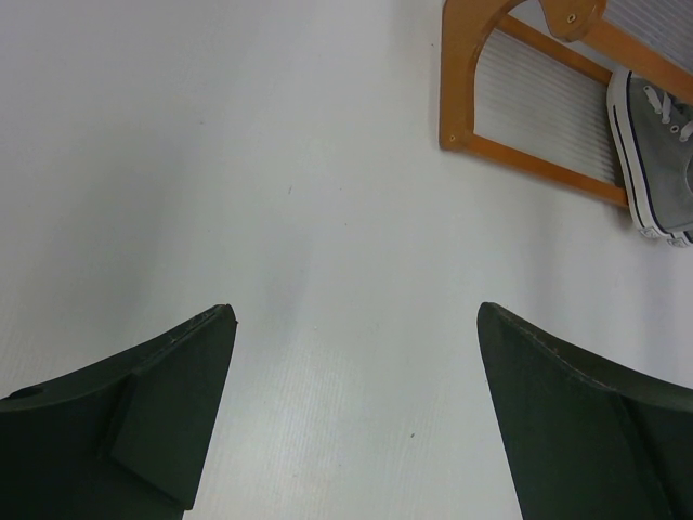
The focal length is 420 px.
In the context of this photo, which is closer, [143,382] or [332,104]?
[143,382]

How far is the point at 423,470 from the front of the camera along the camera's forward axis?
1.242 feet

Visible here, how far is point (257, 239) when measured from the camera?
1.108 feet

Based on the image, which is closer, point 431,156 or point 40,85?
point 40,85

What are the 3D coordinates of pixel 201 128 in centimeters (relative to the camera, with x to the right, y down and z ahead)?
(-11.8, -10.3, 32.9)

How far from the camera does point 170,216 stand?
310 millimetres

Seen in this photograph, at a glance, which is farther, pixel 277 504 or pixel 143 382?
pixel 277 504

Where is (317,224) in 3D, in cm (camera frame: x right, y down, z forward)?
(-2.9, -3.1, 36.4)

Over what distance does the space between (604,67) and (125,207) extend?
2.019 feet

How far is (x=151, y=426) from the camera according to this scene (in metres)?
0.091

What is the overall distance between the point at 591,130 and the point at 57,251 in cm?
61.7

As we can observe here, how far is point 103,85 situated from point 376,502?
38.9 centimetres

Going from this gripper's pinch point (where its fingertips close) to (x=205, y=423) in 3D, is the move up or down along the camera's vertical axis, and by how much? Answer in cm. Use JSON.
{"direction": "down", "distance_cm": 2.8}

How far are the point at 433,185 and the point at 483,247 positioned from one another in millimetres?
86

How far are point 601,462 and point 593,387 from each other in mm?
13

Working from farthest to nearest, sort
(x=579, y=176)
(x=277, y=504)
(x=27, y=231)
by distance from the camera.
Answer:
(x=579, y=176)
(x=277, y=504)
(x=27, y=231)

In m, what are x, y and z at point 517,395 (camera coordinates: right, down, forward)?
(0.044, 0.036, 0.112)

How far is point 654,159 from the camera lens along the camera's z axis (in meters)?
0.518

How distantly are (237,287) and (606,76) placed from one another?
0.572 meters

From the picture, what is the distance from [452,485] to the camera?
15.37 inches

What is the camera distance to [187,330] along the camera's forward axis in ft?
0.373

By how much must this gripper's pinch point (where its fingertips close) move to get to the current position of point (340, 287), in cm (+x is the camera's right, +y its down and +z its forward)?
(-1.1, 0.4, 21.6)

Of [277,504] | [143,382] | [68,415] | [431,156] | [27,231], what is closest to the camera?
[68,415]

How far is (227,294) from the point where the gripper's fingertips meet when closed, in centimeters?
19.7

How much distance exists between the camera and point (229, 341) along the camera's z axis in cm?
14.5

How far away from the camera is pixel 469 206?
446mm

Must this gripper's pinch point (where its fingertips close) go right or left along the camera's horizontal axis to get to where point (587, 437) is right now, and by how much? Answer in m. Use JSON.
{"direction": "right", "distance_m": 0.043}
